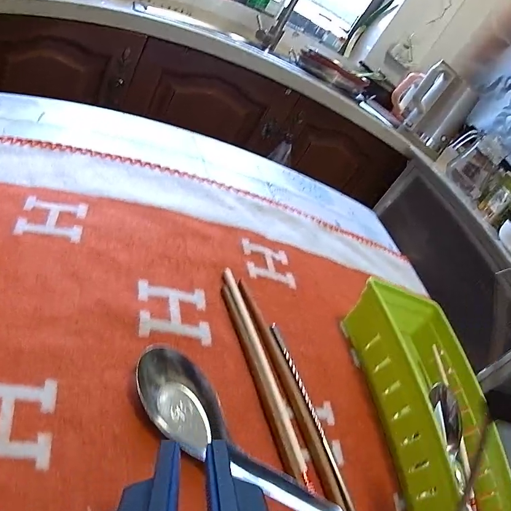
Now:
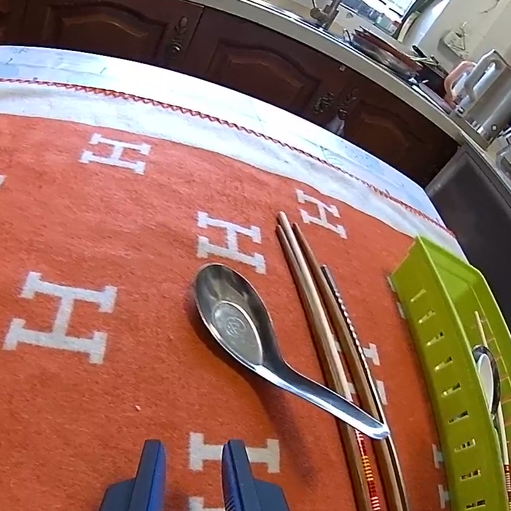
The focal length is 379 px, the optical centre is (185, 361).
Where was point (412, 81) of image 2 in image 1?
[359, 98]
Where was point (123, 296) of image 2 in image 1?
[64, 392]
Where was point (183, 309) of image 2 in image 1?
[126, 398]
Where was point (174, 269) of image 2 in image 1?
[115, 354]
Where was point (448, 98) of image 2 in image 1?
[395, 112]
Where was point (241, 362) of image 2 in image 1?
[188, 453]
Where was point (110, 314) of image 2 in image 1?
[52, 413]
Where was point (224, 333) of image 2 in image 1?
[170, 421]
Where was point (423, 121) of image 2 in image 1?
[371, 139]
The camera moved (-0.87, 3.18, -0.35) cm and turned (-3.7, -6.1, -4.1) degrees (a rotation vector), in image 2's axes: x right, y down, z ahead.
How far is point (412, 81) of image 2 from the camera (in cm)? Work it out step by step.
In image 1: (359, 98)
Lens distortion: too large to triangulate
Estimated depth ~ 74.5 cm
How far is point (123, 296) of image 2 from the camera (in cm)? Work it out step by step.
In image 1: (64, 392)
Lens distortion: small
With the camera's turn undone = (64, 392) rotated by (3.7, 6.1, 4.1) degrees = (106, 360)
Shift in y = 360 - 296 = 64 px
Pixels from centre = 360 - 361 = -1 px
Depth = (focal length * move down - pixels from centre * move ahead) / shift = (379 * 3.18 - (-1) * (-0.35)) / 64 = (1205.22 - 0.35) / 64 = 1204.87 / 64 = 18.8 cm
